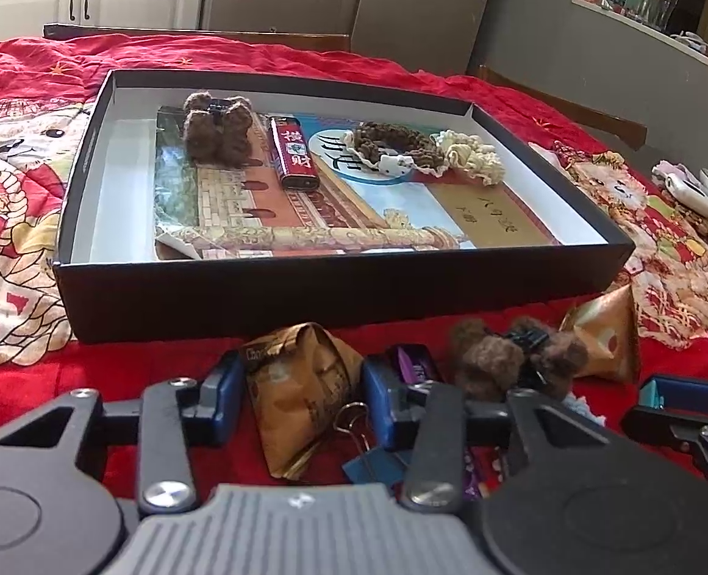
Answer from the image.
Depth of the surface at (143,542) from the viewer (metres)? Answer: 0.049
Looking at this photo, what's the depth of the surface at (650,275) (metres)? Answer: 0.317
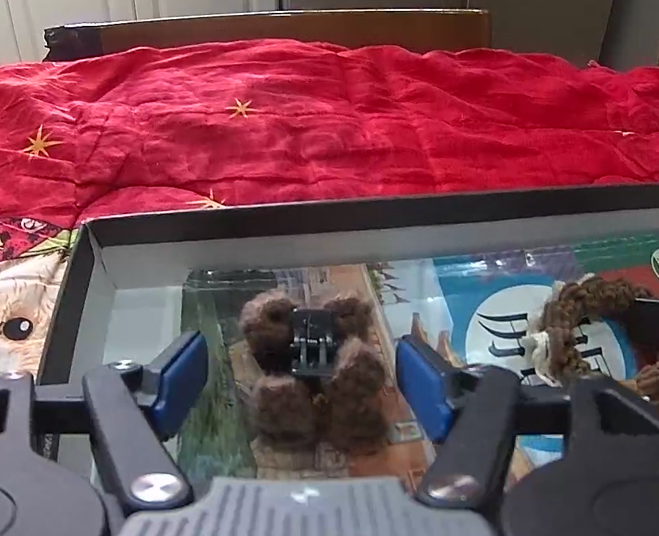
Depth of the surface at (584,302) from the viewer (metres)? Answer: 0.189
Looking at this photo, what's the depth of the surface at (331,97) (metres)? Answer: 0.328
